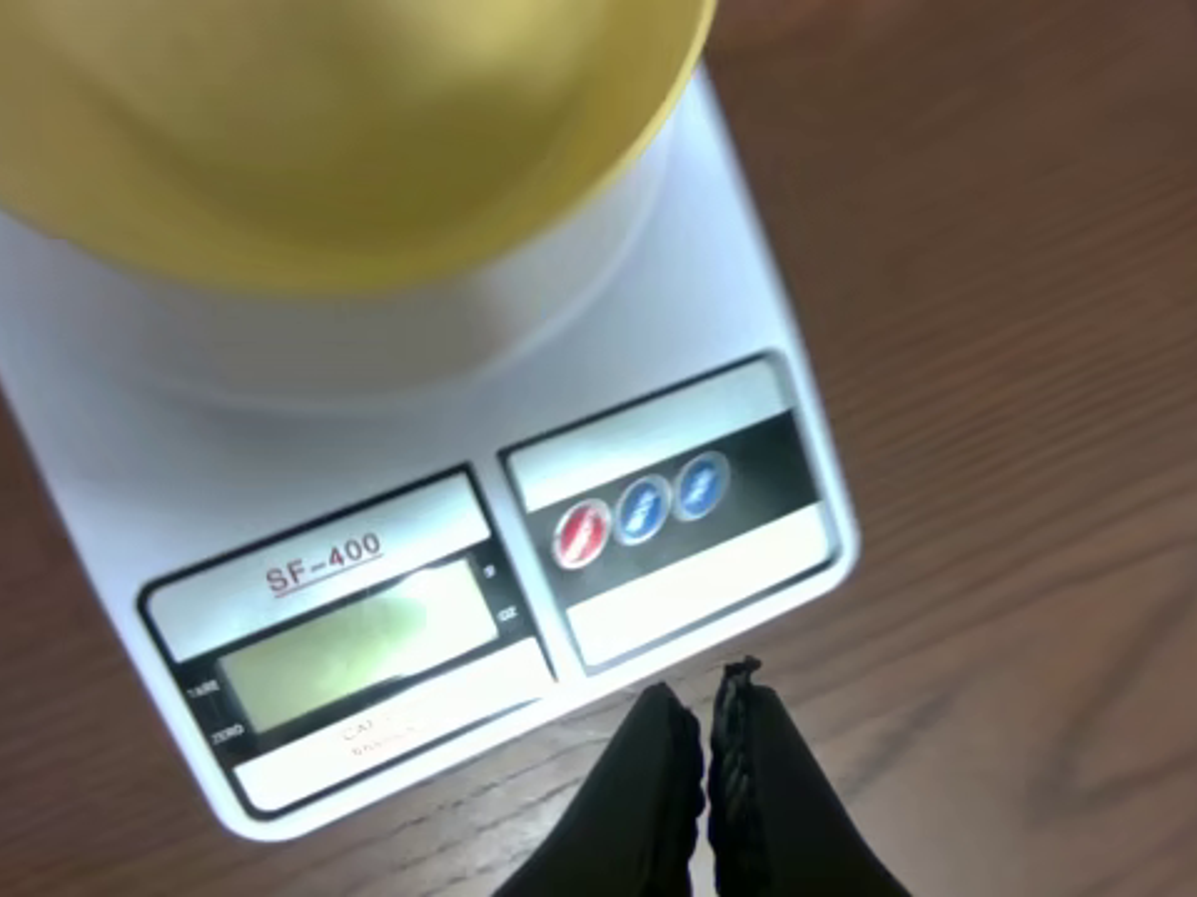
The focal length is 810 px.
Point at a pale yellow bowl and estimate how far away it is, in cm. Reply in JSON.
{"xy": [302, 148], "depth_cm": 14.7}
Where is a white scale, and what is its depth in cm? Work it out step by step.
Position in the image: (397, 569)
Endpoints: (63, 515), (749, 206)
Size in the image = √((749 − 63)² + (515 − 206)²) = 752 px
Actual size ≈ 15.0 cm
Distance = focal length × actual size / size in the image = 810 × 15.0 / 752 = 16.2 cm
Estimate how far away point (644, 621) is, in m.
0.19
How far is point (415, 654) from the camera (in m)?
0.17
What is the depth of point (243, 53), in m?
0.14
